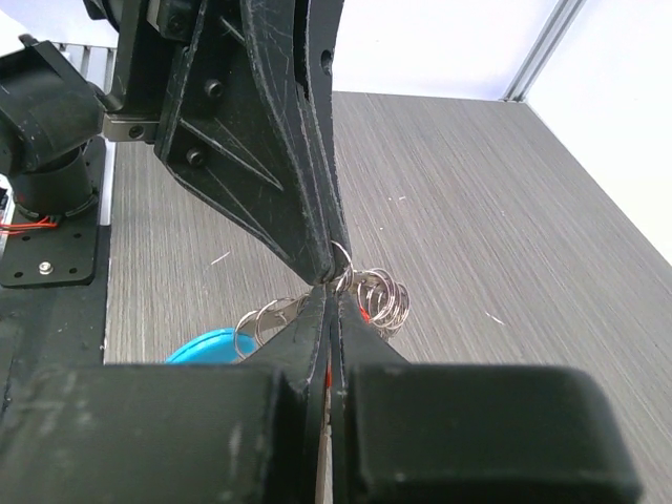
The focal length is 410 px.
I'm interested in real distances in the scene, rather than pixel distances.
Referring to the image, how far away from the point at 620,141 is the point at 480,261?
37.6 centimetres

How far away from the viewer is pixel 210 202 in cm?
16.3

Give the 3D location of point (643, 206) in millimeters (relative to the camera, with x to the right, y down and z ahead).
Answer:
(466, -69, 620)

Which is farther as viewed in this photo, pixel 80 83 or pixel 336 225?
pixel 80 83

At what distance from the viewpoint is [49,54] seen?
0.306m

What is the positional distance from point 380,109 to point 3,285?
0.526 metres

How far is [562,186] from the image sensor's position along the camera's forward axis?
624 mm

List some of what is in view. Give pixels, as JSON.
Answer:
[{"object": "keyring", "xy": [385, 299]}]

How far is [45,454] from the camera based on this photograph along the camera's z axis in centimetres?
3.0

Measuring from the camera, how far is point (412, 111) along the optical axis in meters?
0.665

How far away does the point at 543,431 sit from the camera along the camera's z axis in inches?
1.23

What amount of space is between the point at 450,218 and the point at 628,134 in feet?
1.182

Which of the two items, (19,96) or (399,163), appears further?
(399,163)

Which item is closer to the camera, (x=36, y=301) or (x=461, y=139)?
(x=36, y=301)

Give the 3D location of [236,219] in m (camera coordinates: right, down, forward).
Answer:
(-0.040, -0.012, 0.162)

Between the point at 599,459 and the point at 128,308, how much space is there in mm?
381

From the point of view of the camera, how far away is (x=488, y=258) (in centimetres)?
49.1

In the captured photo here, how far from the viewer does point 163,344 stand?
1.114ft
